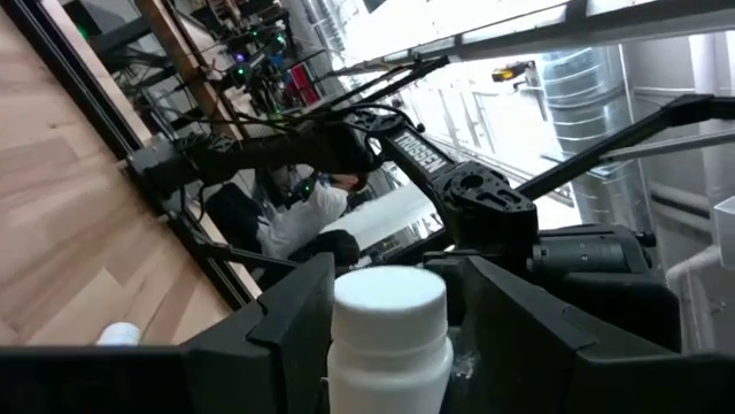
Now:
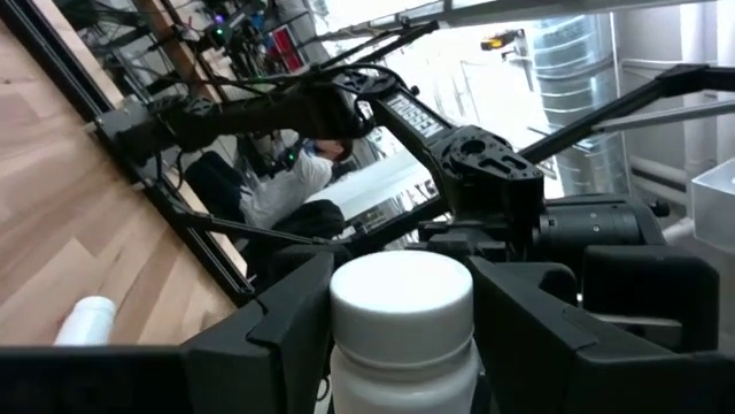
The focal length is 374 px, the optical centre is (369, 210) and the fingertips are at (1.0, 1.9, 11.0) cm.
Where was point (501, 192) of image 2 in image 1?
[498, 224]
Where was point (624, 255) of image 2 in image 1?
[598, 281]
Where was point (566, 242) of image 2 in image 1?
[558, 271]
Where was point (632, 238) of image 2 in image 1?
[617, 266]
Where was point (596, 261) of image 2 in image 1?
[573, 289]
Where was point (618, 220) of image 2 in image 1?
[605, 249]
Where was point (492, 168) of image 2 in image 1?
[489, 201]
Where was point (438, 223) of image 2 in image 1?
[441, 251]
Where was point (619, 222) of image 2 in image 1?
[606, 252]
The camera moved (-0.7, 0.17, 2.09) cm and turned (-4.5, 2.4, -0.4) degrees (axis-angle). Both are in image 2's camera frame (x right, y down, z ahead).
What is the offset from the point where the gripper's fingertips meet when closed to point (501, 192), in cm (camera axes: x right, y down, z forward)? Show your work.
In image 1: (498, 224)
Lens distortion: small
Without the rotation = (498, 224) rotated by (4.5, -2.4, 0.4) degrees = (481, 195)
Disparity in x = 481 - 501 = -20 px
Pixels from centre = 481 - 369 = 112 px
Depth = (focal length * move right - pixels from centre * move ahead) / disparity = (374 * (-0.7) - 112 * 2.09) / (-20) = (-261.8 - 234.08) / (-20) = -495.88 / (-20) = 24.8 cm
Right of the camera = (x - centre x) * depth / focal length = (501 - 369) * 24.8 / 374 = 8.8 cm
Down from the camera = (y - centre y) * depth / focal length = (192 - 210) * 24.8 / 374 = -1.2 cm
From the fingertips = (right, down, depth) - fingertips = (8.8, -1.2, 24.8) - (1.0, 1.9, 11.0) = (7.8, -3.1, 13.8) cm
Between the fingers? no
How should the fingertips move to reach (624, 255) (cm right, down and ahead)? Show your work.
In image 1: (598, 281)
Lens distortion: small
Without the rotation = (598, 281) rotated by (4.5, -2.4, 0.4) degrees = (574, 251)
Disparity in x = 574 - 624 = -50 px
Pixels from centre = 574 - 369 = 205 px
Depth = (focal length * move right - pixels from centre * move ahead) / disparity = (374 * (-0.7) - 205 * 2.09) / (-50) = (-261.8 - 428.45) / (-50) = -690.25 / (-50) = 13.8 cm
Right of the camera = (x - centre x) * depth / focal length = (624 - 369) * 13.8 / 374 = 9.4 cm
Down from the camera = (y - centre y) * depth / focal length = (255 - 210) * 13.8 / 374 = 1.7 cm
From the fingertips = (right, down, depth) - fingertips = (9.4, 1.7, 13.8) - (1.0, 1.9, 11.0) = (8.4, -0.2, 2.8) cm
Between the fingers? no
